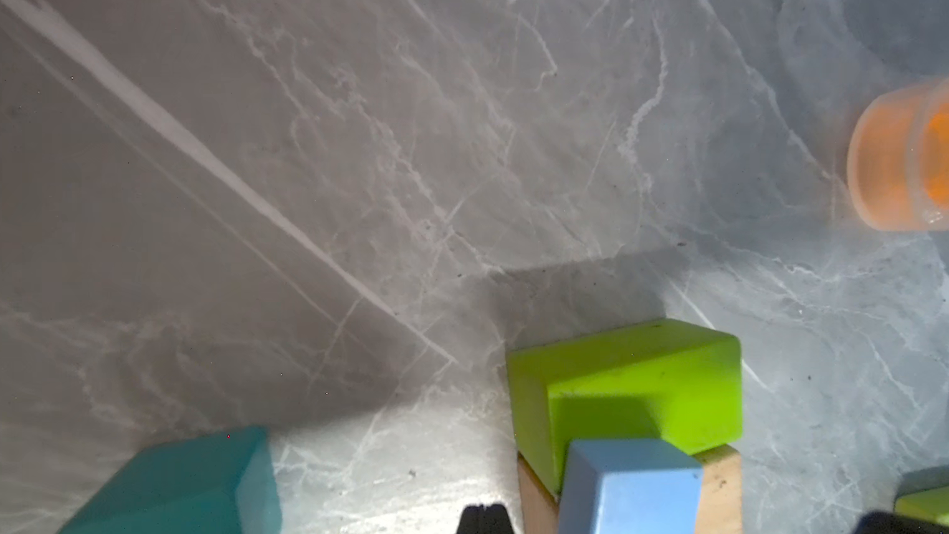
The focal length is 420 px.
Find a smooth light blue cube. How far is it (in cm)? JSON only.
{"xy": [631, 482], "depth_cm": 9.3}
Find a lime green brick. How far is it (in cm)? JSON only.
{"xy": [647, 379], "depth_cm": 11.0}
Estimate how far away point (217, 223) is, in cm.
10.4
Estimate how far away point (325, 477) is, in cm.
11.9
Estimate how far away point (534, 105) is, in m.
0.124
